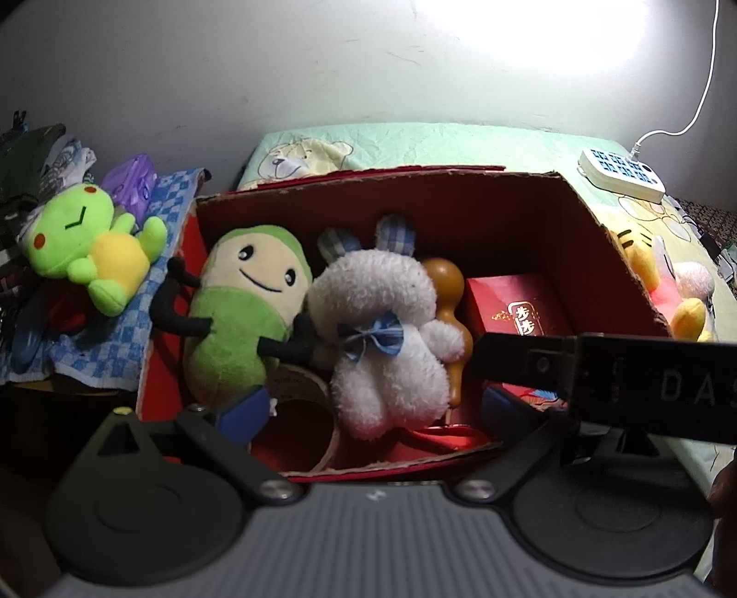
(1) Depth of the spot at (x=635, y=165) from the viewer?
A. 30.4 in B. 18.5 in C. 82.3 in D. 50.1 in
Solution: B
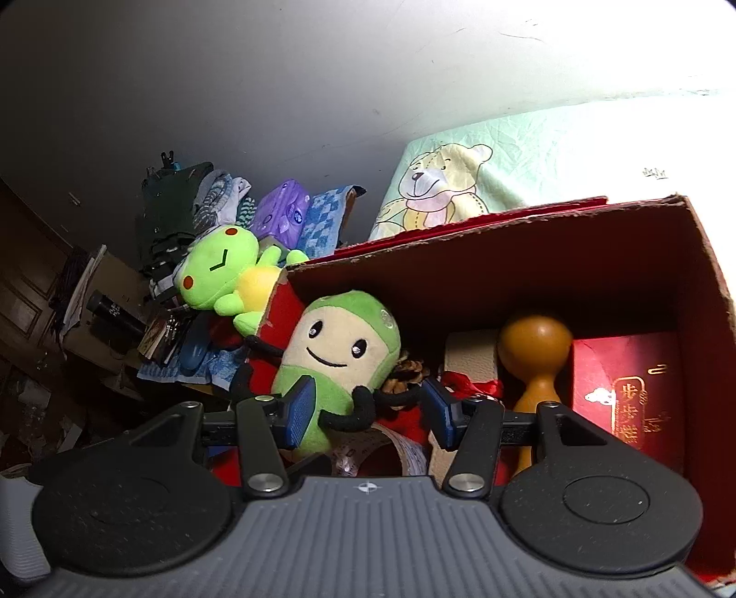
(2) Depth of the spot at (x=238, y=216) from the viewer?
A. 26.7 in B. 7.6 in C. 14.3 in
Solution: A
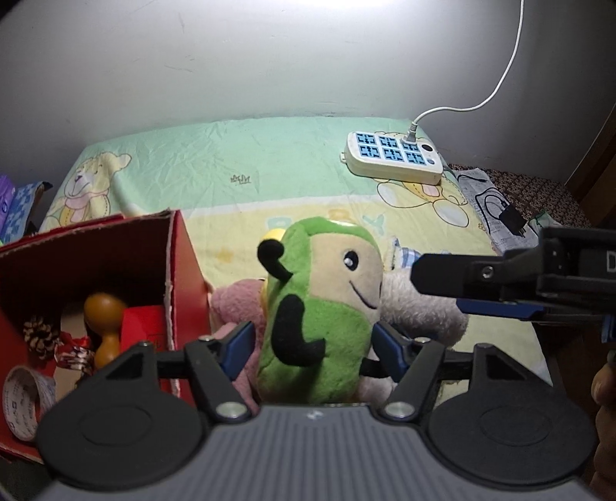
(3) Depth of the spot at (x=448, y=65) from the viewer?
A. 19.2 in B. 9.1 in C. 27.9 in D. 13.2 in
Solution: A
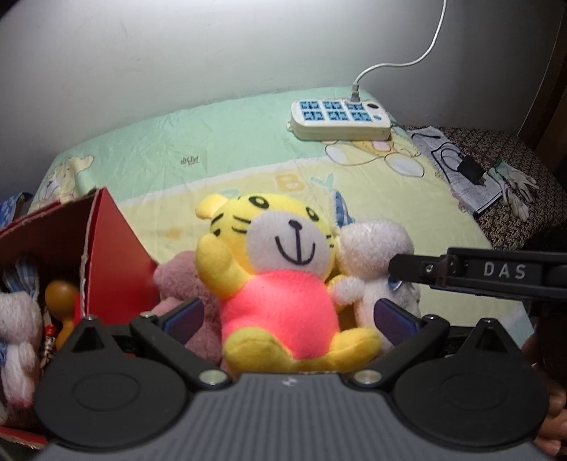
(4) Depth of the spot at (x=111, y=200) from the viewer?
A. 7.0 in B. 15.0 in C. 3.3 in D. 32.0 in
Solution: A
